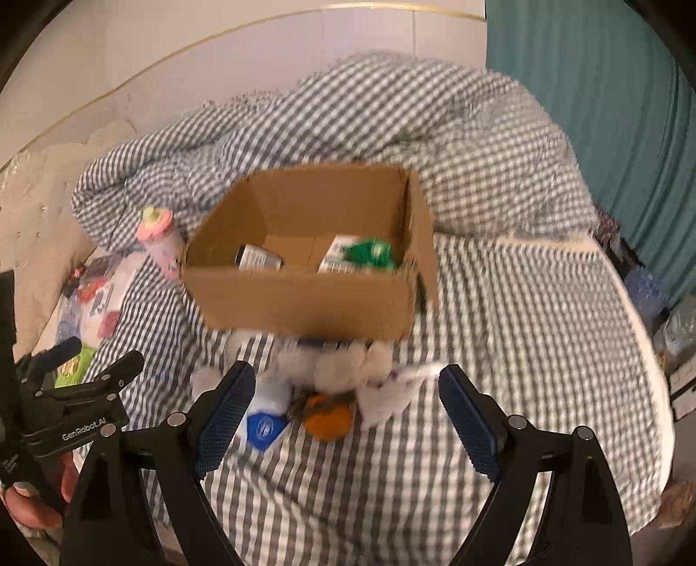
So how far away from us is the point at (374, 284) in this picture? Use cm. Roughly is fine. Tell me briefly.
Maybe 24cm.
Looking at this photo, what's the depth of the open brown cardboard box at (305, 301)? Use cm. Roughly is fine. Answer in a sentence.
I'd say 26cm.
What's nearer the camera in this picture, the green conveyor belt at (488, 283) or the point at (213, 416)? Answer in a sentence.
I can't spot any green conveyor belt.
